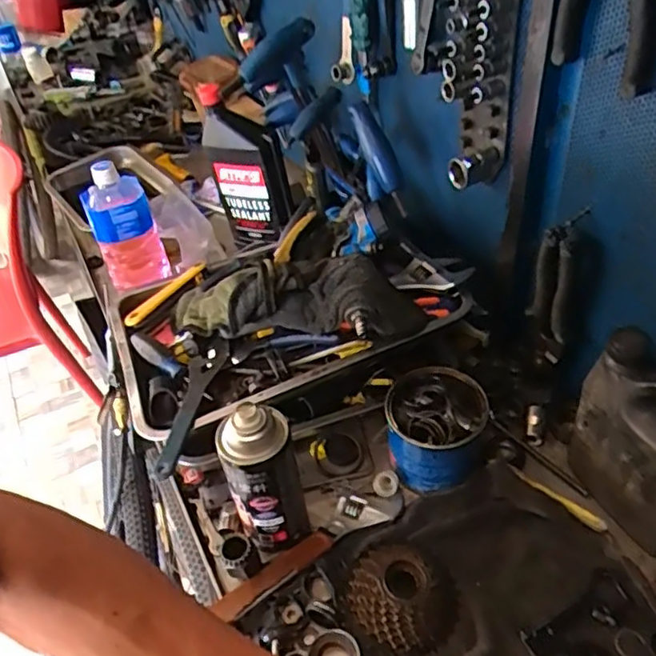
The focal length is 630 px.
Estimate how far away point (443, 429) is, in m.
0.61
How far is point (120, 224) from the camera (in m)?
0.83
